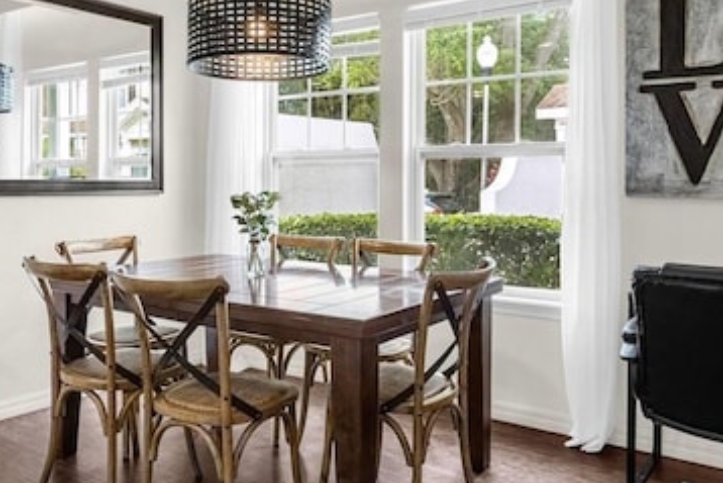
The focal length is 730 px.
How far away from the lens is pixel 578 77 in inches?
133

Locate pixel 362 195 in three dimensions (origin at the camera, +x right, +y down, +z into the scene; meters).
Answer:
(0.00, -0.29, 4.40)

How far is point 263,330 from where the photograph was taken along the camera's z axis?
2.45 m

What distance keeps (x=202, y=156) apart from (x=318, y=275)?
190cm

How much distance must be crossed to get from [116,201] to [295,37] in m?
2.05

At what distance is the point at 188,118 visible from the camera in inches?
187

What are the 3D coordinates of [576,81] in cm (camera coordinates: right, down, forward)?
(99, -74, 338)

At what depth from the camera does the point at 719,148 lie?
3139 mm

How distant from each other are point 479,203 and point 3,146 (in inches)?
99.5

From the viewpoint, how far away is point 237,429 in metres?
3.67

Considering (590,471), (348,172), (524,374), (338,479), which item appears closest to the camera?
(338,479)

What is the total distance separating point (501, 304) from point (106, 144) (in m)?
2.44

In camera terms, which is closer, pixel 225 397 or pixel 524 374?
pixel 225 397

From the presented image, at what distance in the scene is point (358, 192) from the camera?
4420 millimetres

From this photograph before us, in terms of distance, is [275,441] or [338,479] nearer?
[338,479]

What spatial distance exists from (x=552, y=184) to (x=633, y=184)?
0.48 m

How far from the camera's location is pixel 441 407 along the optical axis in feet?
8.34

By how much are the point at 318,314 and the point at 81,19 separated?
8.67 ft

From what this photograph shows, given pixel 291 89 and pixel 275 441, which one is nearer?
pixel 275 441

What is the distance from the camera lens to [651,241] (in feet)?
11.0

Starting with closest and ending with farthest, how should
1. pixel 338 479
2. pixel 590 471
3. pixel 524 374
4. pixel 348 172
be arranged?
pixel 338 479 < pixel 590 471 < pixel 524 374 < pixel 348 172

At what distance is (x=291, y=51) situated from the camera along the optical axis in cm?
273

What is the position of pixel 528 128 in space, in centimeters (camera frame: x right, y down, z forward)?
(86, -59, 379)
